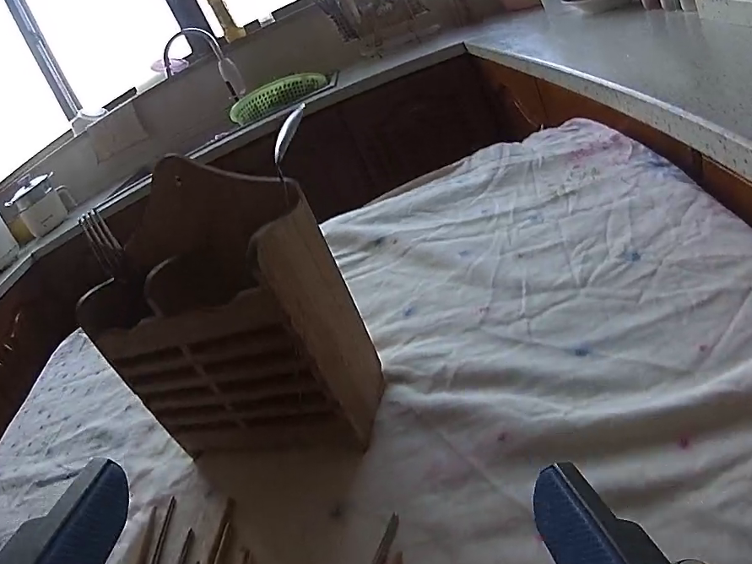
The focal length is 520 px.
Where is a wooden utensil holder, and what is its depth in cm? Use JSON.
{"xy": [243, 341], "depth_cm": 26.6}
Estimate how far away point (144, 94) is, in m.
1.680
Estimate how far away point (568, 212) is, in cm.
39.1
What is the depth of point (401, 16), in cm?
138.4
